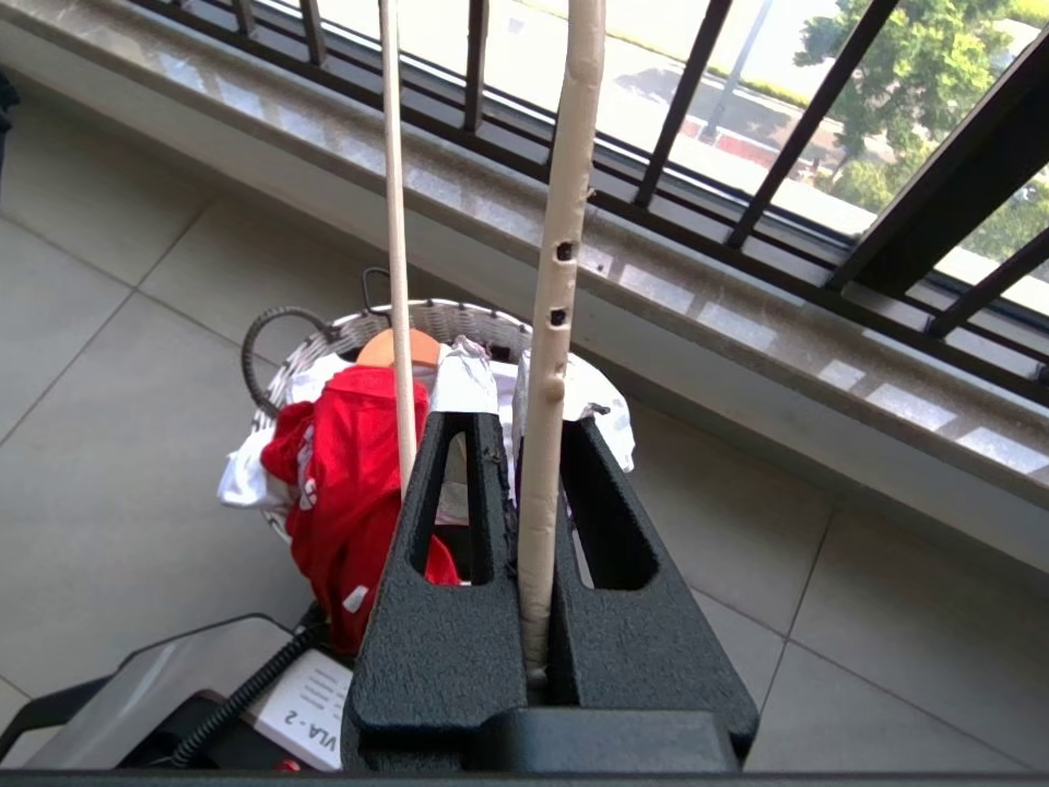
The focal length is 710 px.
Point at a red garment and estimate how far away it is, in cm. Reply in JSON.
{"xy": [331, 451], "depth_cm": 68.5}
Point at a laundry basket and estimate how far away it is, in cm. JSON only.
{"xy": [443, 318], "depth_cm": 86.0}
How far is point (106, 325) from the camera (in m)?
1.225
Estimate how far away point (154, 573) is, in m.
1.054
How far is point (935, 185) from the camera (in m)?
0.714
